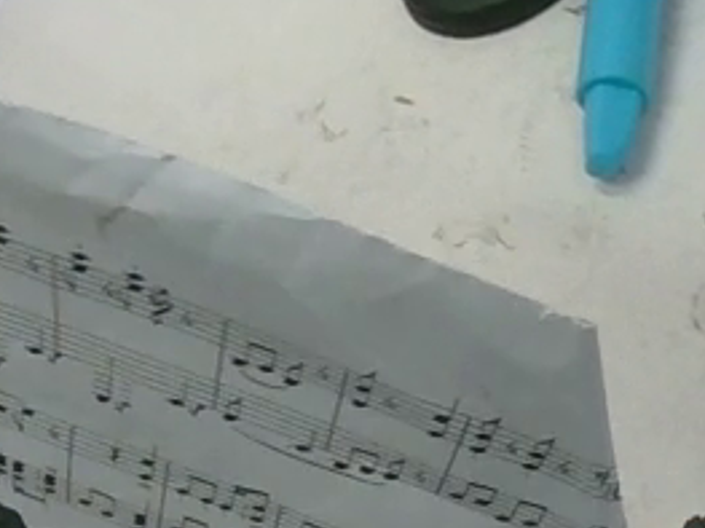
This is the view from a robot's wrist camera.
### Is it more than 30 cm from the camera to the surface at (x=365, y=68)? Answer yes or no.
yes

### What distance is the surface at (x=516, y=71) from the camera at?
56 cm

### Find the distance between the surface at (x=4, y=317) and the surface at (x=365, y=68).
44 cm

